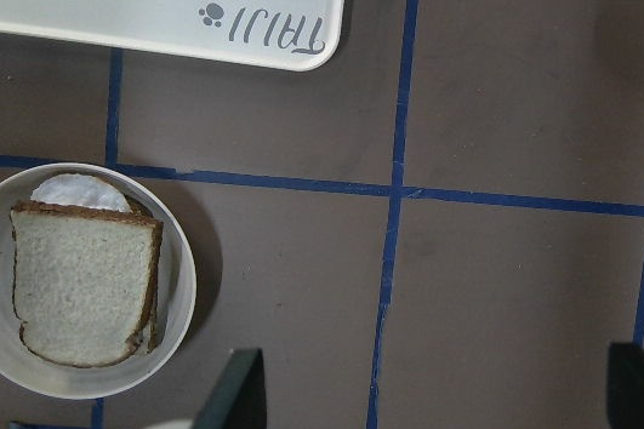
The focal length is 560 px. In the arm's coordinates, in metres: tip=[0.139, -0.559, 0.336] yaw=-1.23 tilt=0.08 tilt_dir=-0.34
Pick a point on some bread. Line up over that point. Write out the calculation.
Bread: at (83, 282)
Going straight down, the gripper lands at: (386, 210)
Error right in the image ≈ -0.250 m
Error up in the image ≈ -0.048 m
Image right, in the arm's axes = (cos(yaw), sin(yaw)) = (cos(-1.23), sin(-1.23)) = (0.334, -0.942)
Image up, in the arm's axes = (-sin(yaw), cos(yaw)) = (0.942, 0.334)
Move = error right × image right + error up × image up = -0.250 × (0.334, -0.942) + (-0.048) × (0.942, 0.334) = (-0.129, 0.219) m
Goal = tip + move = (0.139, -0.559) + (-0.129, 0.219) = (0.010, -0.340) m
Length of the move = √((-0.129)² + 0.219²) = 0.254 m
Lined up to begin with (within 0.02 m)? 0.254 ≥ 0.02, so no
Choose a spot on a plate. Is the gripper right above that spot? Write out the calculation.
Plate: at (183, 290)
Going straight down, the gripper lands at: (386, 210)
Error right in the image ≈ -0.179 m
Error up in the image ≈ -0.065 m
Image right, in the arm's axes = (cos(yaw), sin(yaw)) = (cos(-1.23), sin(-1.23)) = (0.334, -0.942)
Image up, in the arm's axes = (-sin(yaw), cos(yaw)) = (0.942, 0.334)
Move = error right × image right + error up × image up = -0.179 × (0.334, -0.942) + (-0.065) × (0.942, 0.334) = (-0.121, 0.147) m
Goal = tip + move = (0.139, -0.559) + (-0.121, 0.147) = (0.018, -0.412) m
Length of the move = √((-0.121)² + 0.147²) = 0.190 m
Lined up (within 0.02 m)? 0.190 ≥ 0.02, so no
